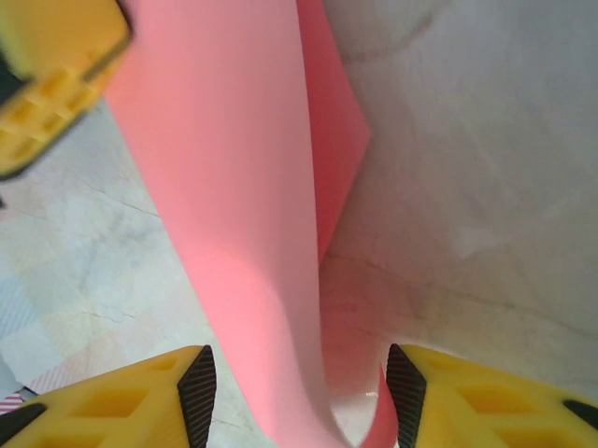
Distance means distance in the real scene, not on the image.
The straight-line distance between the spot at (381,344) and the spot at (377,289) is 1.9 centimeters.
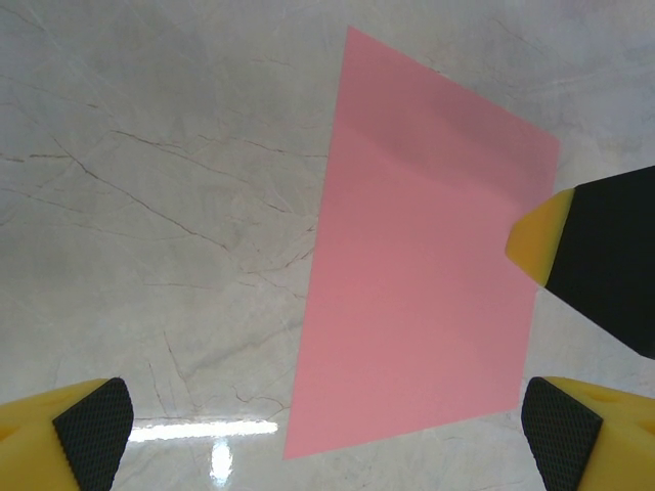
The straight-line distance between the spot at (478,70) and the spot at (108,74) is 19.3 centimeters.
